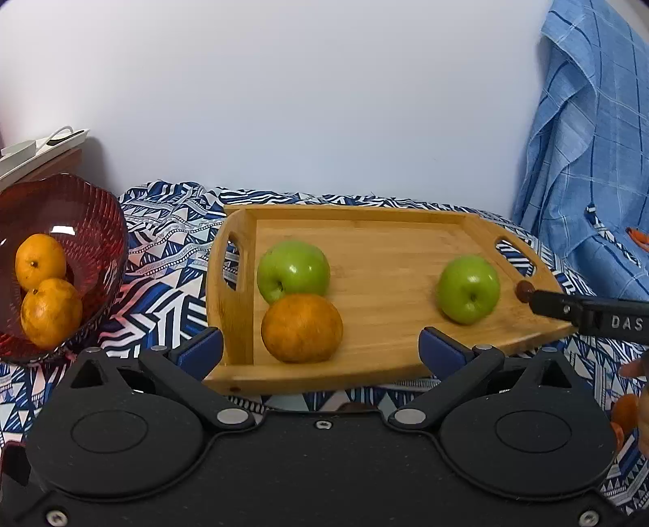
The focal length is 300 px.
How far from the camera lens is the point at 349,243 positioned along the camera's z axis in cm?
34.2

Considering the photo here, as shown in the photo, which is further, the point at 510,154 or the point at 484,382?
the point at 510,154

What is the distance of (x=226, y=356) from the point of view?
17.6 centimetres

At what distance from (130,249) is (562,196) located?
2.568 ft

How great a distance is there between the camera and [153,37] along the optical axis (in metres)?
0.357

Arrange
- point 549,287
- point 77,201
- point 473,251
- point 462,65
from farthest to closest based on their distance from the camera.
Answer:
point 462,65 > point 473,251 > point 549,287 > point 77,201

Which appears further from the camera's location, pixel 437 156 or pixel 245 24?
pixel 437 156

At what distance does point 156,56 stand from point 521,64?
2.373 feet

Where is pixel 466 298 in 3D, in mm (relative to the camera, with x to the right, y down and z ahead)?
(116, 34, 224)

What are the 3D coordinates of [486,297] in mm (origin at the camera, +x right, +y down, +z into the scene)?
(133, 34, 218)

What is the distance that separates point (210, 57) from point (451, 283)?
493mm

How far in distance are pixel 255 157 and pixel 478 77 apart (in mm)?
471

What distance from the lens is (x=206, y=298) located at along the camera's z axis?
0.675 feet

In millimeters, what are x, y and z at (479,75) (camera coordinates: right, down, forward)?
(313, -361, 466)

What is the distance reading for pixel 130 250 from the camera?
12.45 inches

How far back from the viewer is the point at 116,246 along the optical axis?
0.790ft

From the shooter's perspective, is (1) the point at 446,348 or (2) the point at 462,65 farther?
(2) the point at 462,65

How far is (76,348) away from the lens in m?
0.178

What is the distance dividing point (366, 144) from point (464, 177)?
0.236 metres

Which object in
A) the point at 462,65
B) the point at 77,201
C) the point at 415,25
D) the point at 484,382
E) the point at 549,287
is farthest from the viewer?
the point at 462,65

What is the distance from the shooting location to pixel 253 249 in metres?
0.311

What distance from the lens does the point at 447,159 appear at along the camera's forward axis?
0.565 metres

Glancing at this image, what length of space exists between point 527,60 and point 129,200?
0.874 meters
